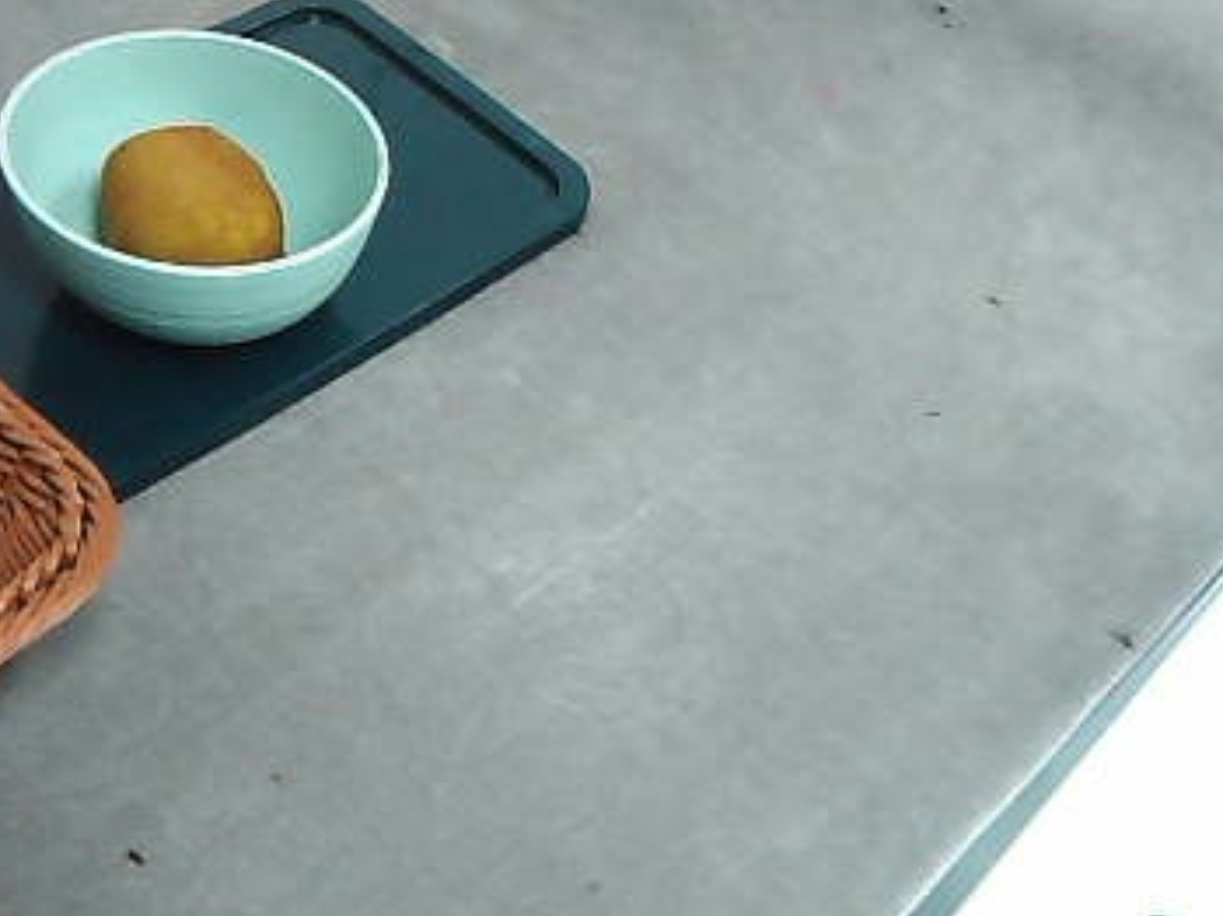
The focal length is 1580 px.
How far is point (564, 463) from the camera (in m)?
0.53
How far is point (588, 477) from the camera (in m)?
0.52
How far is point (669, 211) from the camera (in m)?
0.62
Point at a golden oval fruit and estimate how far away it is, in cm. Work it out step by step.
Location: (190, 190)
Opposite edges: (99, 194), (277, 194)
Span in the image = 277 - 99 = 178 px
Physical span: about 5.6 cm
Depth = focal length * physical span / span in the image = 1580 * 5.6 / 178 = 49.7 cm
